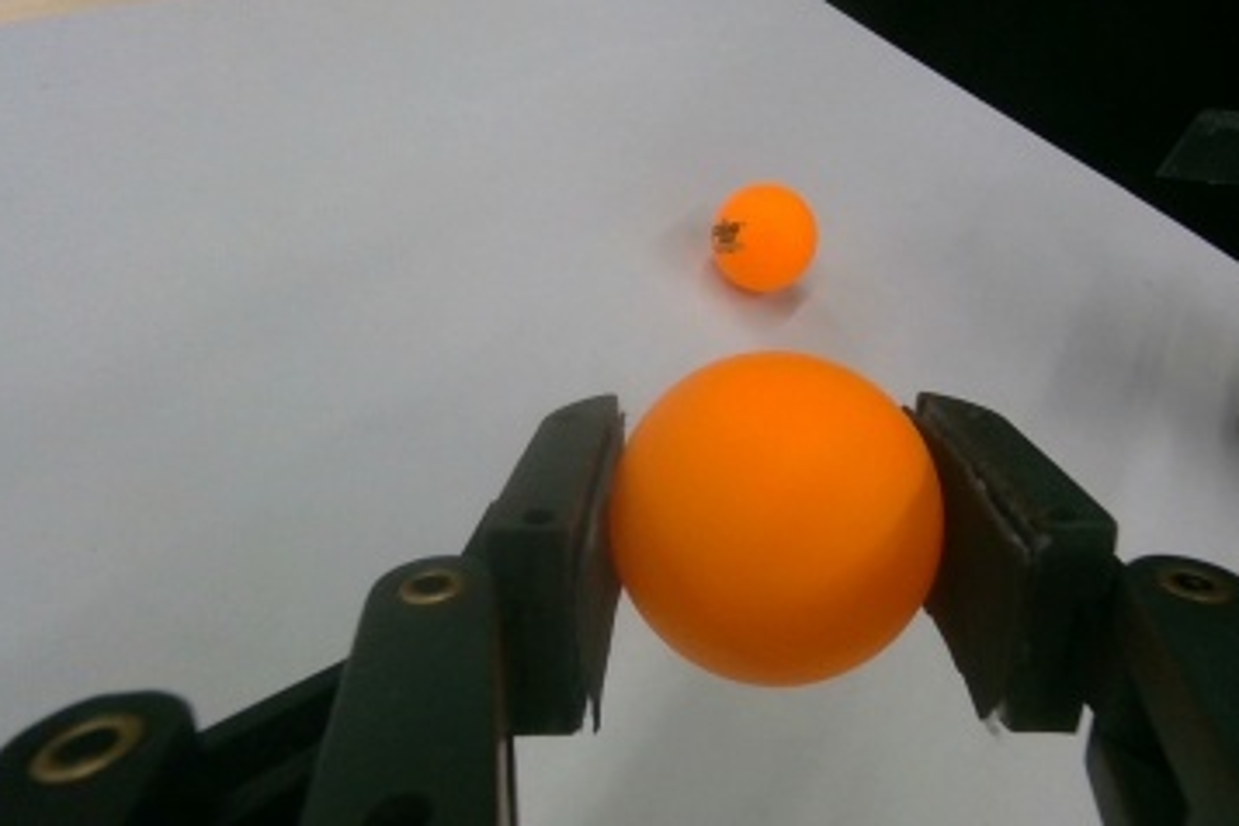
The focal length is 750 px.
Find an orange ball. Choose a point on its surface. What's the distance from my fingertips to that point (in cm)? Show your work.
Where the fingertips would meet: pixel (763, 452), depth ≈ 11.2 cm
Orange ball: pixel (761, 234), depth ≈ 26.9 cm
Forward = object depth − fingertip depth = 26.9 − 11.2 = 15.7 cm
Right of the fingertips ≈ 1.4 cm
Down from the fingertips ≈ -6.9 cm
Distance = √(forward² + right² + down²) = √(15.7² + 1.4² + (-6.9)²) = 17.2 cm
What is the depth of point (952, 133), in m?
0.430
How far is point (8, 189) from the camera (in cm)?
22.2
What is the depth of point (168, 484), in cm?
18.6
